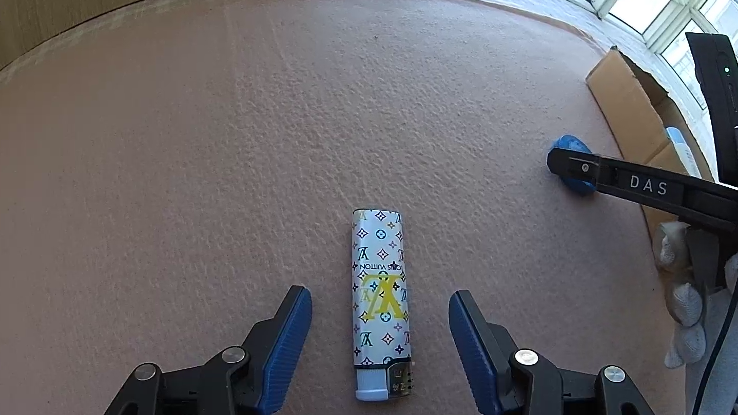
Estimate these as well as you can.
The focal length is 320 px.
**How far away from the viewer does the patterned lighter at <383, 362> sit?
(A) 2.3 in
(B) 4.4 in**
(B)

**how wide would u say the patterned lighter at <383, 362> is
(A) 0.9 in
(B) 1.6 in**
(A)

